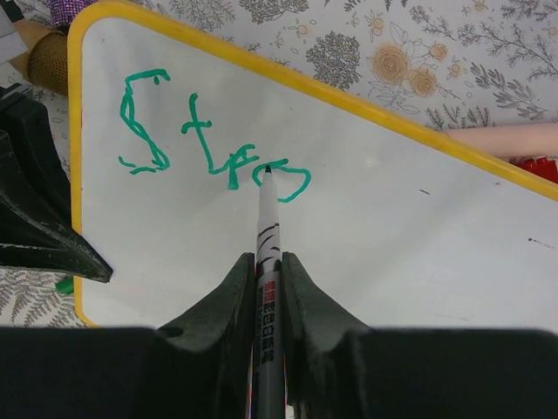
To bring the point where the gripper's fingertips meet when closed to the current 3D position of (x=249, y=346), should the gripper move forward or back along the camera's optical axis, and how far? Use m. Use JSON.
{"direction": "back", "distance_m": 0.048}

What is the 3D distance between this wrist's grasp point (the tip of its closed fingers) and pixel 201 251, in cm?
10.0

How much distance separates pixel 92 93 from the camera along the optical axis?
17.4 centimetres

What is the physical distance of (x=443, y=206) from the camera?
191 millimetres

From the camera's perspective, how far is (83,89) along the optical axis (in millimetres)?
172

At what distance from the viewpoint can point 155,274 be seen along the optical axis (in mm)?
261

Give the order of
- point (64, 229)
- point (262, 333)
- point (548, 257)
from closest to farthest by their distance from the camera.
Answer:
point (262, 333) < point (548, 257) < point (64, 229)

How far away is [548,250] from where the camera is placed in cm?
20.0

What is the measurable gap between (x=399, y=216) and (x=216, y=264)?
118 mm

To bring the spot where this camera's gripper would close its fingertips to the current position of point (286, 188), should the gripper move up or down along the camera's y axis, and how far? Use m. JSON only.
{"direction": "up", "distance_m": 0.031}

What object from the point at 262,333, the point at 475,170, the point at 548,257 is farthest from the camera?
the point at 548,257

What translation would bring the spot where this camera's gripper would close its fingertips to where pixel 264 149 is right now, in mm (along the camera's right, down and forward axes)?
(-3, -49, 34)

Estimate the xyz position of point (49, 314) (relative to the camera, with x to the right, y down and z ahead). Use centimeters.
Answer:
(-21.0, 9.6, 33.6)

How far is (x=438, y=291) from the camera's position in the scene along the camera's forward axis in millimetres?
232

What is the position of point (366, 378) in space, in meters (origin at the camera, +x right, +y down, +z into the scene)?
(0.008, 0.015, 0.032)

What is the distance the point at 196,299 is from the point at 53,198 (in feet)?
0.384

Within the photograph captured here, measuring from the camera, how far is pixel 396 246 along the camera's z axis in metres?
0.213

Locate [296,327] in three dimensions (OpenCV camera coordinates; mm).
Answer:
(4, 25, 78)

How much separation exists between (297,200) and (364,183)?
3.6cm

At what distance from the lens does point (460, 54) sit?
0.408m

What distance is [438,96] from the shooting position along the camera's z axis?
0.405 m

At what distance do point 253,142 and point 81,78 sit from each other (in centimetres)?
8.3

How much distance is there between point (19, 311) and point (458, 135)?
45.0 cm

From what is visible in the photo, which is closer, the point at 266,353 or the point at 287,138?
the point at 266,353

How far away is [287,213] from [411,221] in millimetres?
66

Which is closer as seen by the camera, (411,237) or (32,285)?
(411,237)

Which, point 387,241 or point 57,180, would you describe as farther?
point 57,180
